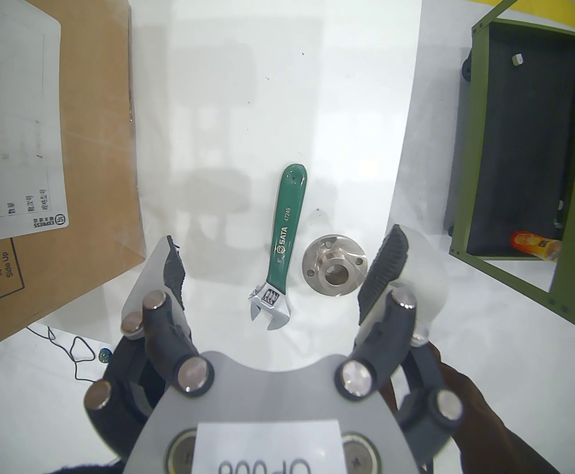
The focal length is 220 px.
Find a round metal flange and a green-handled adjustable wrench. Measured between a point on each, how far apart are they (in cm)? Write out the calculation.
Round metal flange: pixel (333, 271), depth ≈ 17.5 cm
Green-handled adjustable wrench: pixel (288, 217), depth ≈ 18.0 cm
Offset in the image plane ≈ 5.8 cm
Depth offset = 18.0 - 17.5 = 0.5 cm
Distance = √(offset in the image plane² + depth offset²) = √(5.8² + 0.5²) = 5.8 cm
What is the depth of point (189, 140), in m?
0.187
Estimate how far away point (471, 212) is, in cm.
57.9
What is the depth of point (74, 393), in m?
1.178
